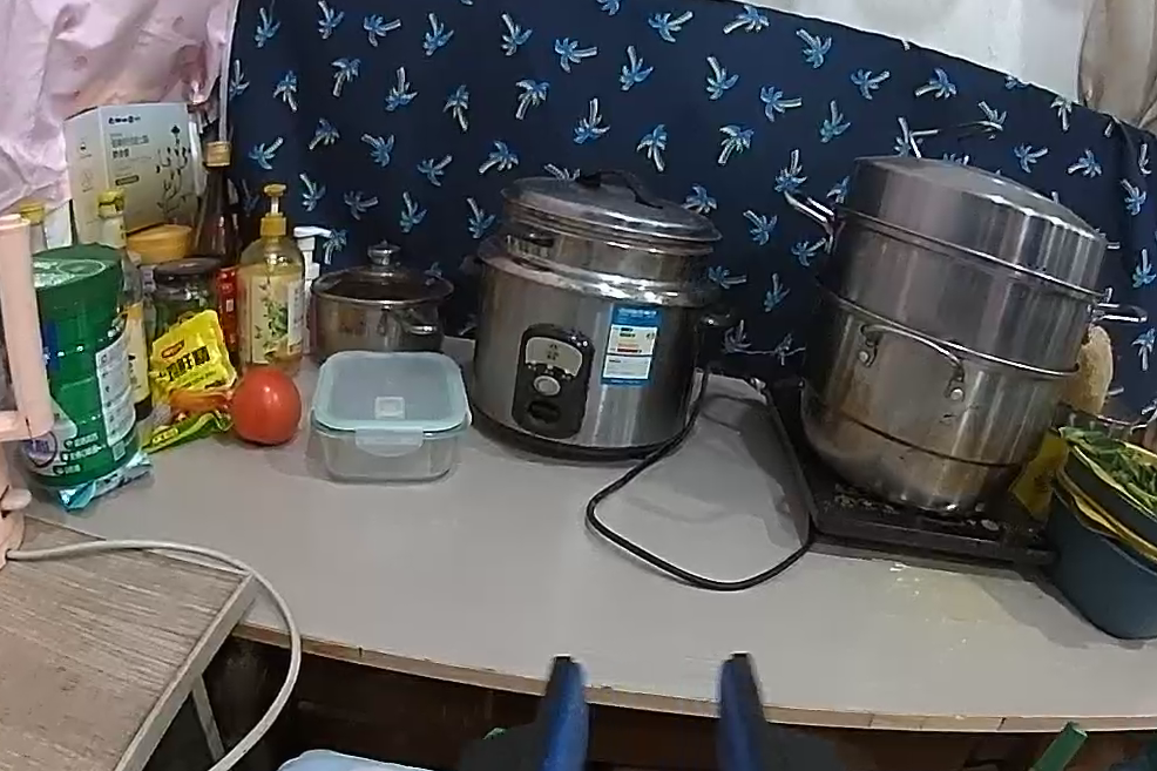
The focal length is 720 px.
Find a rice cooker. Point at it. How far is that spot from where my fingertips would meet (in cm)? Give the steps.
Where the fingertips would meet: pixel (649, 674), depth: about 13.1 cm
Rice cooker: pixel (590, 325), depth: about 65.4 cm
Ahead = object depth - fingertip depth = 65.4 - 13.1 = 52.3 cm
Right of the fingertips: about -5.5 cm
Down from the fingertips: about -18.3 cm
Distance = sqrt(ahead^2 + right^2 + down^2) = sqrt(52.3^2 + (-5.5)^2 + (-18.3)^2) = 55.7 cm
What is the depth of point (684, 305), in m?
0.687
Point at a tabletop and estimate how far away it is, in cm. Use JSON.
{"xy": [532, 572], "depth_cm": 55.6}
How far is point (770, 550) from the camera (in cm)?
64.8
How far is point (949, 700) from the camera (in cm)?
50.2
